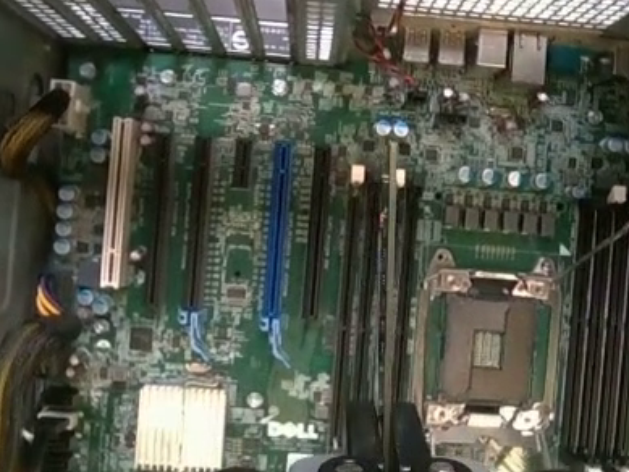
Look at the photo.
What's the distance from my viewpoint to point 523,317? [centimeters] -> The depth is 33.7 centimetres.
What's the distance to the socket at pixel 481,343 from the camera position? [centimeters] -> Close to 33.6 centimetres.
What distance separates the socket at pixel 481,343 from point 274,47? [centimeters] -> The distance is about 18.6 centimetres.
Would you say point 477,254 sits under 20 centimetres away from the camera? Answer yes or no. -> No.
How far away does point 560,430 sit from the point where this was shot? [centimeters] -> 33.9 centimetres.
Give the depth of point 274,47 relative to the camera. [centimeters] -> Close to 31.2 centimetres.
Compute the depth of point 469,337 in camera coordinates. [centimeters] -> Roughly 33.6 centimetres from the viewpoint.
